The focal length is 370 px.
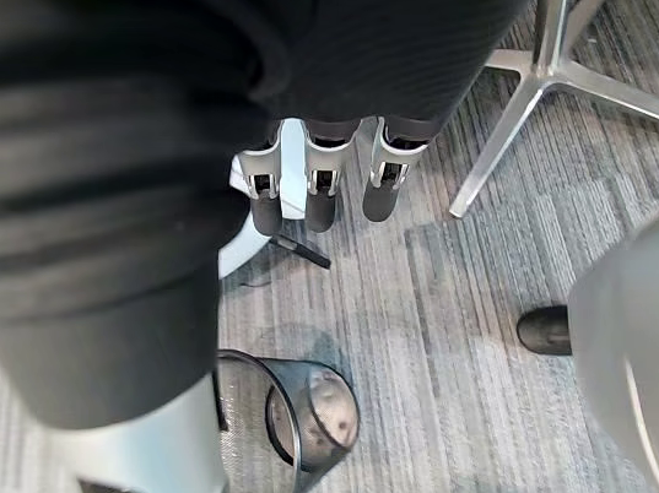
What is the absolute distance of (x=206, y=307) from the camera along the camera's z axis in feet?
0.23

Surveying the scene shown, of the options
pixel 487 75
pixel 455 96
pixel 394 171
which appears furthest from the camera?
pixel 487 75

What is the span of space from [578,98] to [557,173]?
12.0cm

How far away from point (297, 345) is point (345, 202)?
11.45 inches

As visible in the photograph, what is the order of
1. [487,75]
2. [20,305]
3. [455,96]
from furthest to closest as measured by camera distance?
1. [487,75]
2. [455,96]
3. [20,305]

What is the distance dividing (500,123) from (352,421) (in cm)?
52.3

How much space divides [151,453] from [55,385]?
22 mm

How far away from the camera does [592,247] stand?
554 millimetres

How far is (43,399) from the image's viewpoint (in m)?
0.06

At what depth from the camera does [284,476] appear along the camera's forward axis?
66.5 centimetres

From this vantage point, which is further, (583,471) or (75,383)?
(583,471)

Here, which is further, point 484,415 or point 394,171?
point 484,415

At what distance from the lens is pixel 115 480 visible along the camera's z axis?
0.217 feet

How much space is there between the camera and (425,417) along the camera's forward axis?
597 millimetres

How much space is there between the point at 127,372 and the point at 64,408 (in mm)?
13

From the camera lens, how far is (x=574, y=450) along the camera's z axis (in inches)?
20.39

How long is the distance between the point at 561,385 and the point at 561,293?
12.7 centimetres

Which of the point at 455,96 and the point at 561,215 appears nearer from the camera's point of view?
the point at 455,96

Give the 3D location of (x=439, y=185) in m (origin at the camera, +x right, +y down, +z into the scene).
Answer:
(0.188, -0.105, 0.657)

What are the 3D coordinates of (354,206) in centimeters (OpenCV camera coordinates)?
(4.5, -7.7, 71.9)

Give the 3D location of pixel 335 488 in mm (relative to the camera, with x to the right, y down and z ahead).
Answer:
(9, 409, 631)

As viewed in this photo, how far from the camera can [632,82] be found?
558mm

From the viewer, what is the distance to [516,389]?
0.56 m
